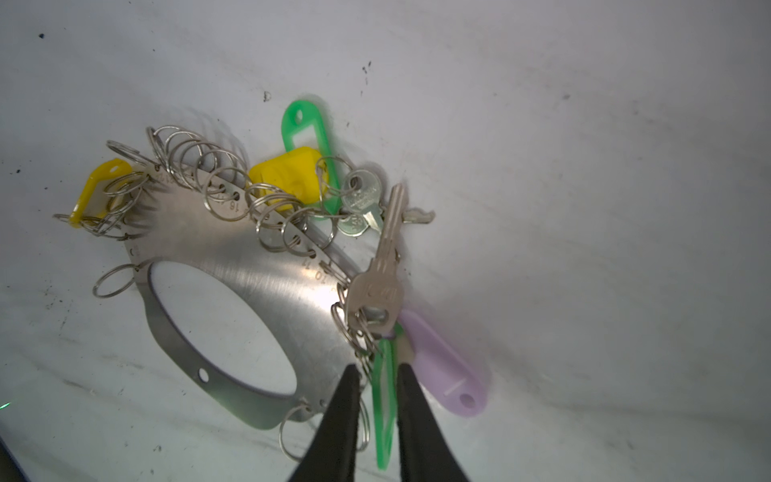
Is the fingertip distance to the small silver key at <362, 201> shorter than 4 cm? Yes or no?

no

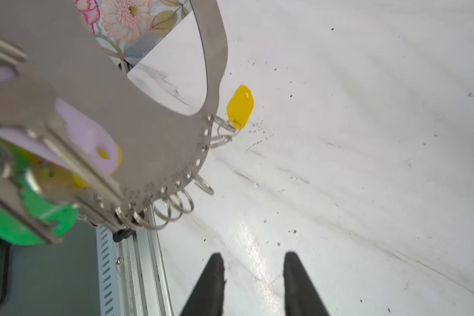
Is the fingertip distance to the yellow tag at <241, 102> shorter than 67 cm? Yes or no?

yes

